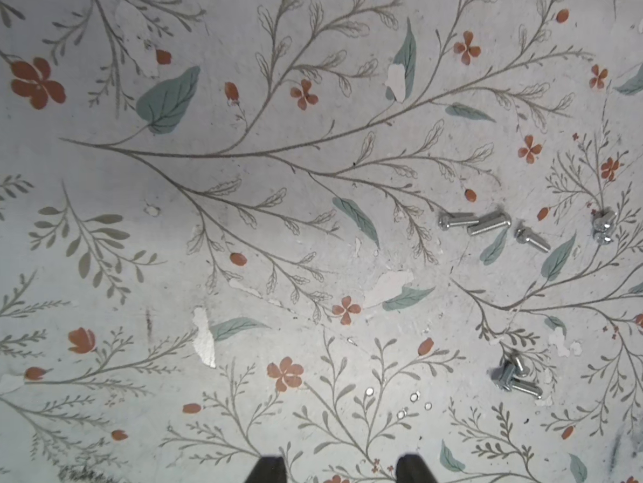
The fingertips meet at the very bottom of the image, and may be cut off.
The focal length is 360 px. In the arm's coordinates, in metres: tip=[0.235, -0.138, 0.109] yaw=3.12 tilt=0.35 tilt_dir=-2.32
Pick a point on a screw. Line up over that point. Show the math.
Screw: at (496, 221)
Where the gripper would land: (301, 330)
Offset right in the picture ≈ 0.108 m
Offset up in the picture ≈ 0.052 m
Picture right, in the arm's axes = (cos(yaw), sin(yaw)) = (cos(3.12), sin(3.12)) = (-1.000, 0.022)
Picture up, in the arm's axes = (-sin(yaw), cos(yaw)) = (-0.022, -1.000)
Move = offset right × picture right + offset up × picture up = 0.108 × (-1.000, 0.022) + 0.052 × (-0.022, -1.000) = (-0.109, -0.050) m
Target = tip + move = (0.235, -0.138) + (-0.109, -0.050) = (0.126, -0.188) m
Length of the move = √((-0.109)² + (-0.050)²) = 0.120 m
Lined up before moving (within 0.02 m)? 0.120 ≥ 0.02, so no
